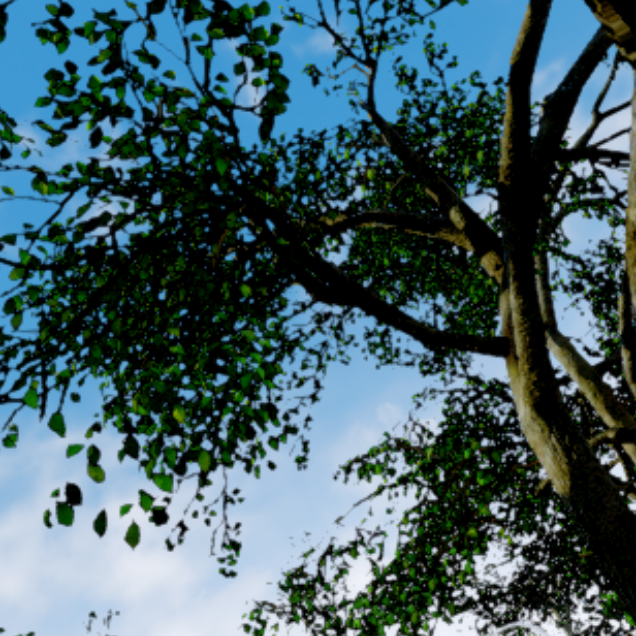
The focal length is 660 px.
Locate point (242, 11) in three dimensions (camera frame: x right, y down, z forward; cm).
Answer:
(-38, -160, 329)

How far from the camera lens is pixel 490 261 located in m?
5.57

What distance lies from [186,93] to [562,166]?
644 cm

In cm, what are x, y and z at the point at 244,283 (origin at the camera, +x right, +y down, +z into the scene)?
(-54, -30, 507)

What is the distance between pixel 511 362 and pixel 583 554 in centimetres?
3007

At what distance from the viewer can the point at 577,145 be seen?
27.2m

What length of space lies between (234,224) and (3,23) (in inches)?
72.2

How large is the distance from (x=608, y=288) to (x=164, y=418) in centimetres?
2890

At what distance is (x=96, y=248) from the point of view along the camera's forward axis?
4.50m

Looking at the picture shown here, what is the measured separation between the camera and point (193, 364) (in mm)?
3994

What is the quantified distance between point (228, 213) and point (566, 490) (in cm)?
283

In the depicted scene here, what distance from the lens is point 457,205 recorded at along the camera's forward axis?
6.02m

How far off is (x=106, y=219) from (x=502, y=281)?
3097 millimetres

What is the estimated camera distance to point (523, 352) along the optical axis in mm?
4550

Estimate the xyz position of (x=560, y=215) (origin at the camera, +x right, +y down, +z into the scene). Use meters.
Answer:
(11.58, -5.02, 30.36)

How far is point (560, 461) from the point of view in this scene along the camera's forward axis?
4.21 meters

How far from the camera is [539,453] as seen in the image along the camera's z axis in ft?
14.4

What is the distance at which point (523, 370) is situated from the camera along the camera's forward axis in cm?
455
